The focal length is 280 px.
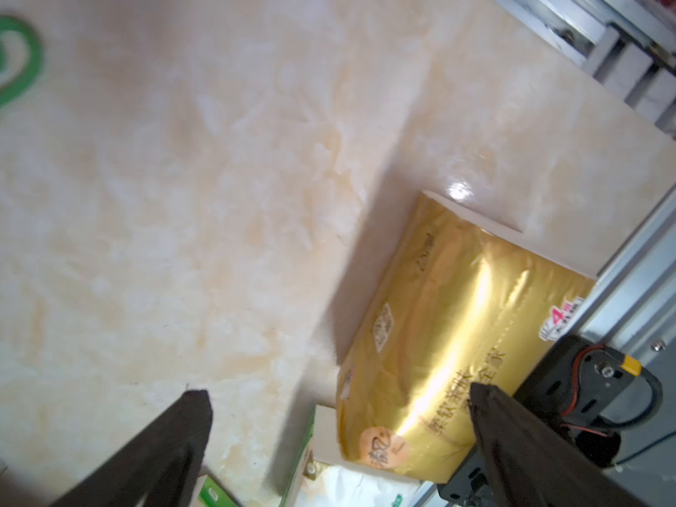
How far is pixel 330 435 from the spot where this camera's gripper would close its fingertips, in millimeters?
167

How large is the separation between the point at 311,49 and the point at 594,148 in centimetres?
19.8

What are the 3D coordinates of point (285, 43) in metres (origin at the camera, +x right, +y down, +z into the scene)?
(-0.032, -0.120, 0.171)

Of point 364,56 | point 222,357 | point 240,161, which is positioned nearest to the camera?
point 364,56

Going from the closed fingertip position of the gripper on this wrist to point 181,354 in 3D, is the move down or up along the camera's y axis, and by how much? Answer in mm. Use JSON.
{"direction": "down", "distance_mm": 32}

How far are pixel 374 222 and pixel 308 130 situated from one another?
0.075 meters

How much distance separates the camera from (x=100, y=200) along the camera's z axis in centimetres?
20.4

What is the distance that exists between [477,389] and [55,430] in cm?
38.4

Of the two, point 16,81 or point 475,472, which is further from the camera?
point 475,472

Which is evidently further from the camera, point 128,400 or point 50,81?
point 128,400

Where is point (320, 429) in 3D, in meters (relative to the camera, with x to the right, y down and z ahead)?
(-0.014, 0.137, 0.239)

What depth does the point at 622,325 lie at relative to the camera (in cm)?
22.5

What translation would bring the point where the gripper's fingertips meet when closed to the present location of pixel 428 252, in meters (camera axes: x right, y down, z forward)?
(0.049, -0.050, 0.059)

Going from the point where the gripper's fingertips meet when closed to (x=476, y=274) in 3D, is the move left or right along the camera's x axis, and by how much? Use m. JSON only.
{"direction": "right", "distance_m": 0.067}

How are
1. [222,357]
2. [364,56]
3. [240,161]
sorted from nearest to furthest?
[364,56] < [240,161] < [222,357]

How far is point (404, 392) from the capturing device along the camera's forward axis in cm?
16.0

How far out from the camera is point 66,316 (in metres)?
0.235

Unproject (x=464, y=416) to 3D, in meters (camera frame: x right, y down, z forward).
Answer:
(0.075, 0.090, 0.170)

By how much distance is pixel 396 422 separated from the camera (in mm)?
165

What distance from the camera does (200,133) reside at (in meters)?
0.189

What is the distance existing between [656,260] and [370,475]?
263mm

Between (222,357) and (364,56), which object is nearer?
(364,56)

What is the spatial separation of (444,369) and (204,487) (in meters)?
0.272

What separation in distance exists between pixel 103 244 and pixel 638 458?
1.650ft

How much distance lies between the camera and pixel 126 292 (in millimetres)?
228

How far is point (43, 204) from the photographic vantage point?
0.671 feet

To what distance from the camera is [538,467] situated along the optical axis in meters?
0.065
